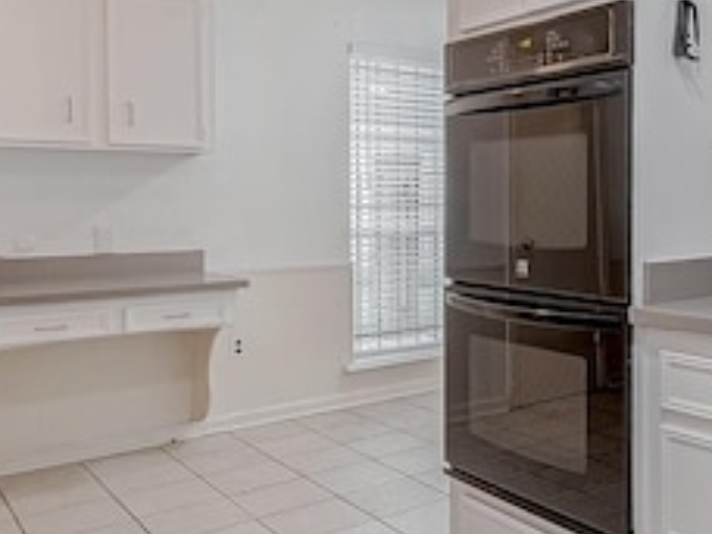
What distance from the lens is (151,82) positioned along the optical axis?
4087 mm

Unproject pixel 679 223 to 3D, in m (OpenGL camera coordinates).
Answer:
(0.80, 0.10, -1.85)

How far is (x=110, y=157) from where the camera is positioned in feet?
14.1

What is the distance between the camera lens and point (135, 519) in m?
3.50

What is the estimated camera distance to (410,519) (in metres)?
3.15

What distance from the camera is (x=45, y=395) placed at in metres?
4.28

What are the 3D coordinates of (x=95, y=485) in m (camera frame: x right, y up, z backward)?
(-0.98, -0.90, -3.98)

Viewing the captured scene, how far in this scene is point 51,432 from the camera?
14.1 ft

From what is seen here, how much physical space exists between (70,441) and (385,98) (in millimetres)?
2343

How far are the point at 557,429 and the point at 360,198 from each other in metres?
3.00

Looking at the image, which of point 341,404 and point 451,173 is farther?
point 341,404

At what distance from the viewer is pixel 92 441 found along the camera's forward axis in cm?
438

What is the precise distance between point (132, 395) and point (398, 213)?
1.66 m

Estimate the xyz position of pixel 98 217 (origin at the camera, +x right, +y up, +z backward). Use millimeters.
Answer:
(-1095, 260, -4309)

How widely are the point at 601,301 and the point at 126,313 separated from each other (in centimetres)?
257

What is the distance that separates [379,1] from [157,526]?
3.00 metres

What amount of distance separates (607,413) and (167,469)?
2.66 metres

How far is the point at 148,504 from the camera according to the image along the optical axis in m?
3.66

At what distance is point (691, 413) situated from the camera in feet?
5.57
